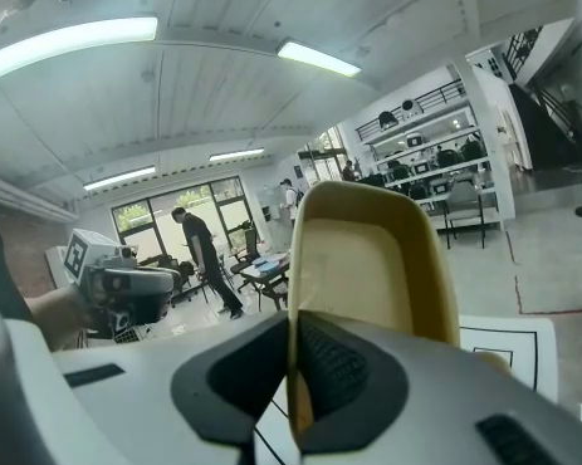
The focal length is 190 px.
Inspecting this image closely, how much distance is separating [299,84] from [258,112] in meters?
0.856

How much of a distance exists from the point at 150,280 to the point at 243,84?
2.659 metres

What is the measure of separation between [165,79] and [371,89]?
3.306m

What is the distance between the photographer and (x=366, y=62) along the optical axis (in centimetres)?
203.3

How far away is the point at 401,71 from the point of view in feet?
7.449

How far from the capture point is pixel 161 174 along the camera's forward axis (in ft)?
12.680

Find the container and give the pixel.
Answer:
[365, 265]

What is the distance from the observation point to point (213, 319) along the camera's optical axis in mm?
2805

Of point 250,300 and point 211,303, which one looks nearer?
point 250,300

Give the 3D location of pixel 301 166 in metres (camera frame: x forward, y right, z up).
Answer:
(5.741, 0.316, 2.085)

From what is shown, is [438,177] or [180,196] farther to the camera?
[180,196]

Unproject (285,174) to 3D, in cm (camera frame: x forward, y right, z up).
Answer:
(574.4, -16.1, 183.2)

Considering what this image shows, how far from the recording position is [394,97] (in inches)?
233.62

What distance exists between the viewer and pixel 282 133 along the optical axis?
12.427 ft

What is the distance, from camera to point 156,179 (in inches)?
157.12

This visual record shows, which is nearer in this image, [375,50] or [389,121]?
[375,50]

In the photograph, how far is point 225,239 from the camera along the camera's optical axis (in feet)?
17.139

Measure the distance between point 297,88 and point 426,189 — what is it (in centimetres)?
254.2
